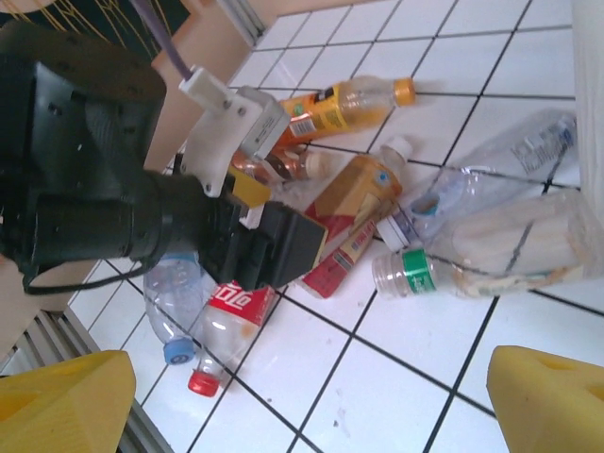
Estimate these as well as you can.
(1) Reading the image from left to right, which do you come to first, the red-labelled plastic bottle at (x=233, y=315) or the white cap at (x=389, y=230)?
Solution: the red-labelled plastic bottle
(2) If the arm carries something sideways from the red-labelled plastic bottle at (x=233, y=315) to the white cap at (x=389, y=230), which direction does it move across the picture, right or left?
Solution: right
